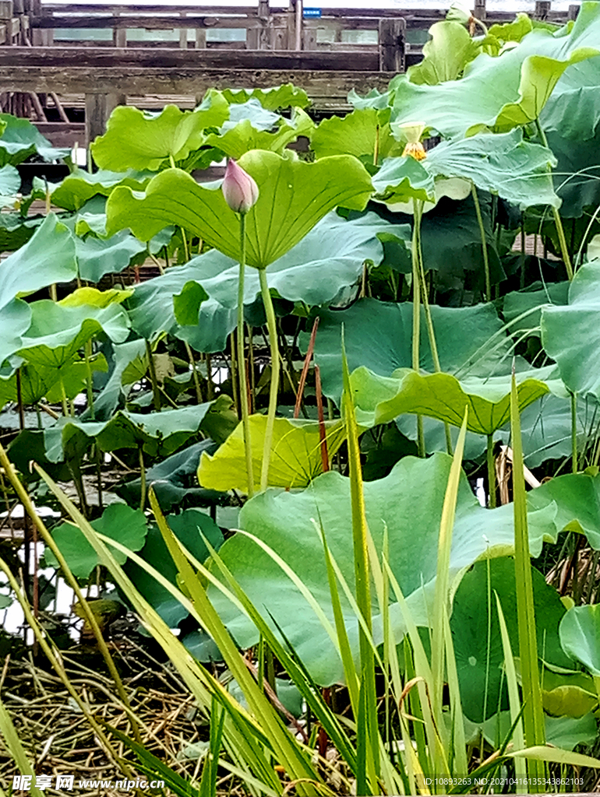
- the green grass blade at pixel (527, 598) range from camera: 1.46m
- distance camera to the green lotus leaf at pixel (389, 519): 1.92m
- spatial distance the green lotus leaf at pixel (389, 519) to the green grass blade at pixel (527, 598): 0.48m
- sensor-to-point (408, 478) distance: 1.96m
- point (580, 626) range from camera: 1.75m
